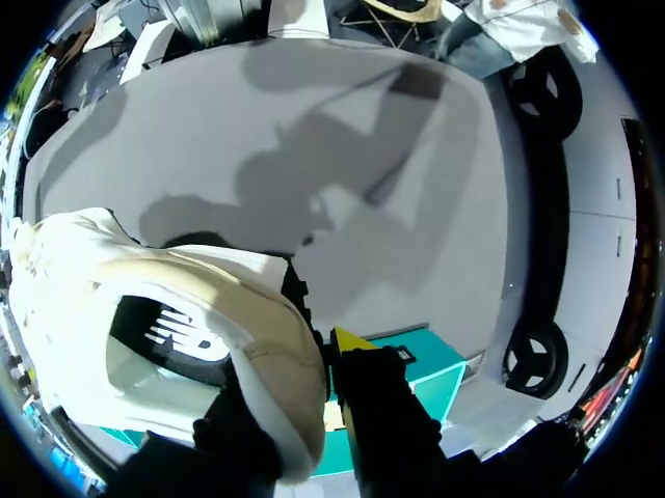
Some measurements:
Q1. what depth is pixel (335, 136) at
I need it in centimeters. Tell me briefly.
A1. The estimated depth of pixel (335, 136) from the camera is 33.5 centimeters.

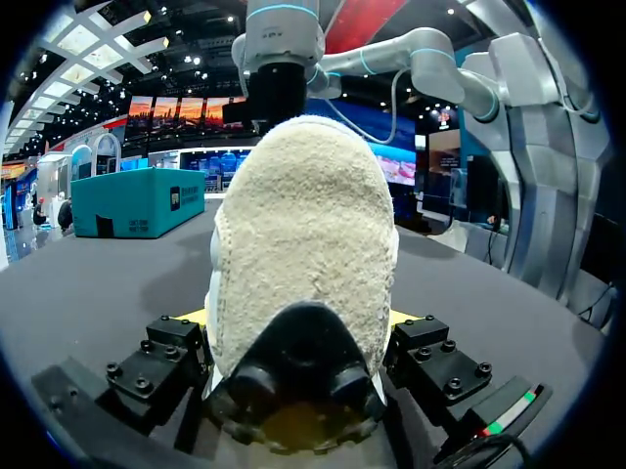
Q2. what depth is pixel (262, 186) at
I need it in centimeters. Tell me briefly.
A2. The estimated depth of pixel (262, 186) from the camera is 7.1 centimeters.

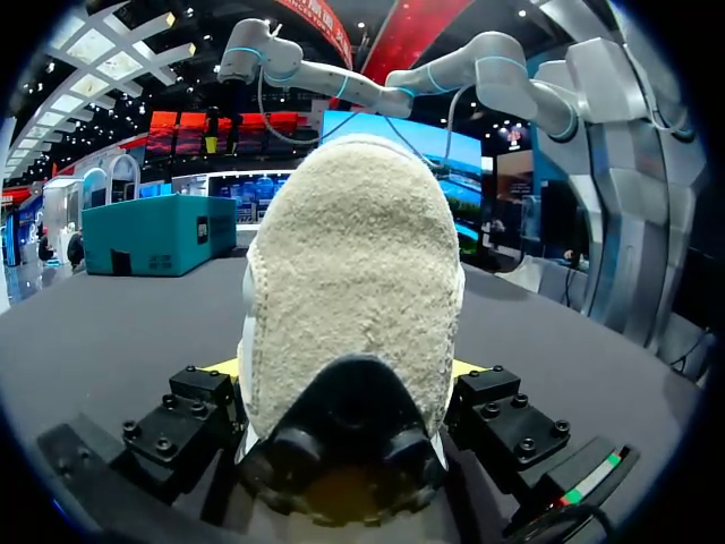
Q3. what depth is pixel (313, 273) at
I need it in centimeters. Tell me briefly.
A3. The estimated depth of pixel (313, 273) from the camera is 6.0 centimeters.

